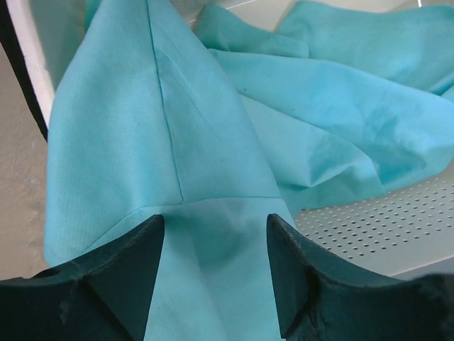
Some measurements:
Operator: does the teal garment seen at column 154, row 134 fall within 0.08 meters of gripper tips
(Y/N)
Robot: Y
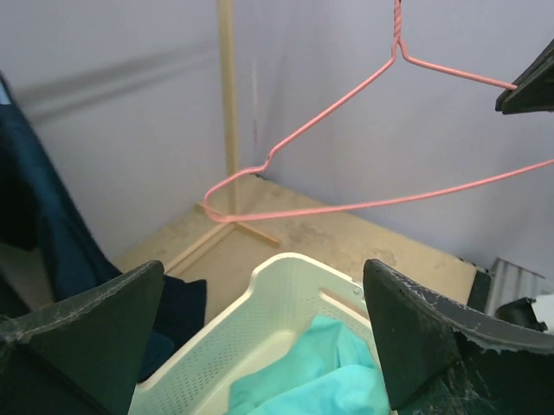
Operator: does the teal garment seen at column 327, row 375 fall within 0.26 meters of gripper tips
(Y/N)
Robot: N
